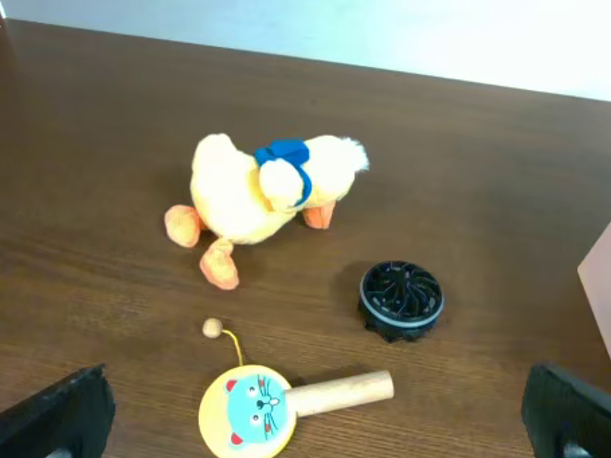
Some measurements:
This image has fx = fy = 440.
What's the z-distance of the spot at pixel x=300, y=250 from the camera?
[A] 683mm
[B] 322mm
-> B
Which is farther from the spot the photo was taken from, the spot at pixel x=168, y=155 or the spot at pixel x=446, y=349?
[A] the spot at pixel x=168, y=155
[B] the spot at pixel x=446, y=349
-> A
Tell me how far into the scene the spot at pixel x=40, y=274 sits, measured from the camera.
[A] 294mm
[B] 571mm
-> A
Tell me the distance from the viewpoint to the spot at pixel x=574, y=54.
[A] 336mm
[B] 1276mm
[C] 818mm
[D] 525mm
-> D
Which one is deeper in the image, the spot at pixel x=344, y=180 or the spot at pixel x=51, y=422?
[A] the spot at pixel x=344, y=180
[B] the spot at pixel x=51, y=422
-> A
